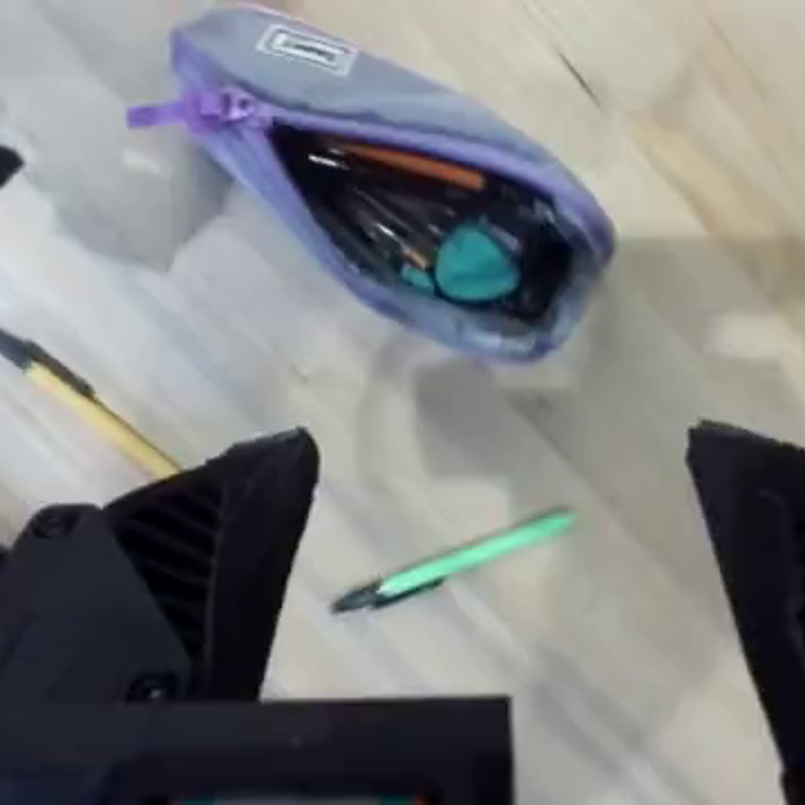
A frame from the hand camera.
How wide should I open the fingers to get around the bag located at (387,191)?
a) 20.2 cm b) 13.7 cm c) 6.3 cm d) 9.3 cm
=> d
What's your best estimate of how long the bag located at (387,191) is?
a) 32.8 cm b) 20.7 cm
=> b
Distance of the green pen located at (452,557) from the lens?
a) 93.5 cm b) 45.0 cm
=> b
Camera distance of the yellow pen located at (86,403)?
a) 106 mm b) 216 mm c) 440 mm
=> c
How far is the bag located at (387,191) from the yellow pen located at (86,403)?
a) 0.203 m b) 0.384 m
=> a
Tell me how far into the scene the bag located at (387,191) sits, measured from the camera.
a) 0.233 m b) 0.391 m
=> b
